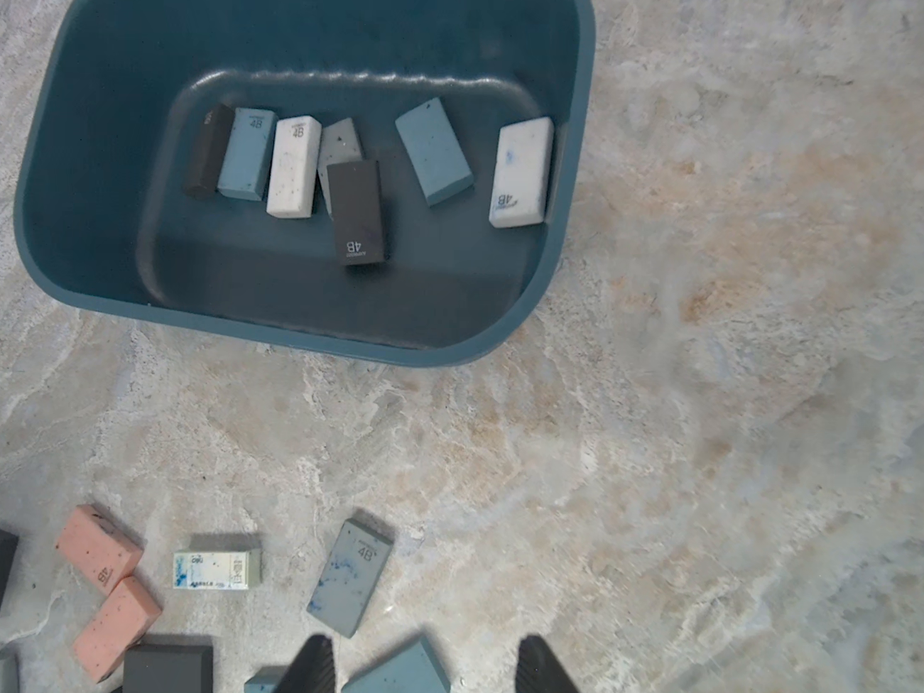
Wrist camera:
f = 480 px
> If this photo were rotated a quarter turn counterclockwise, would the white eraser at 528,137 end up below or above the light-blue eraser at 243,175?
above
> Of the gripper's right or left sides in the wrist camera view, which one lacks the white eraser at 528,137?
left
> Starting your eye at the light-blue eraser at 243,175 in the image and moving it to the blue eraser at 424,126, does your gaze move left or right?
right
